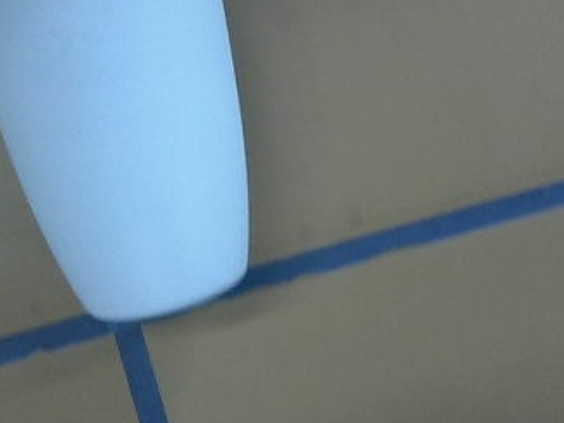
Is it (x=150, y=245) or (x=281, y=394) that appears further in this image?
(x=281, y=394)

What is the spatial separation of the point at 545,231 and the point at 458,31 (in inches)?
3.43

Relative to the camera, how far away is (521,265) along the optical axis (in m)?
0.32

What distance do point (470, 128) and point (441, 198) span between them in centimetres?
3.0

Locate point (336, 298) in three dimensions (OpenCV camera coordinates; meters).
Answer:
(0.021, 0.034, 0.315)

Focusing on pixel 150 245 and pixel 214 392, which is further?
pixel 214 392

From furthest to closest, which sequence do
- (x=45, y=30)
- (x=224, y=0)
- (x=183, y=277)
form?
1. (x=224, y=0)
2. (x=183, y=277)
3. (x=45, y=30)

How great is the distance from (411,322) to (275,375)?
0.06 m

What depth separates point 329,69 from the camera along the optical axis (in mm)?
309

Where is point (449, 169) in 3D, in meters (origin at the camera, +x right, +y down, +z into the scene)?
(0.066, -0.017, 0.317)

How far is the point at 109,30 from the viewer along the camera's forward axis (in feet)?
0.77

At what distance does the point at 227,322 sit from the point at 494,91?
5.46 inches

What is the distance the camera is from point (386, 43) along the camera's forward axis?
12.24 inches

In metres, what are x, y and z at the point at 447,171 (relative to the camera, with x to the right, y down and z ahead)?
(0.066, -0.016, 0.317)

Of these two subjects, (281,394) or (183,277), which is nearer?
(183,277)

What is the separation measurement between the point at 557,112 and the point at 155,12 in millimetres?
171

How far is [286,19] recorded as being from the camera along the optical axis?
12.05 inches

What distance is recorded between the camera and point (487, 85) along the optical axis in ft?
1.04

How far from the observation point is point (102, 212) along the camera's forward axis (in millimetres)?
249

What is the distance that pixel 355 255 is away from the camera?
1.034 feet

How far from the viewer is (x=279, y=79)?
12.10 inches

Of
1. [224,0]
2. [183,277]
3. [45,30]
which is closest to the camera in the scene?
[45,30]

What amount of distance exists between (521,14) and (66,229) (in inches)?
7.66
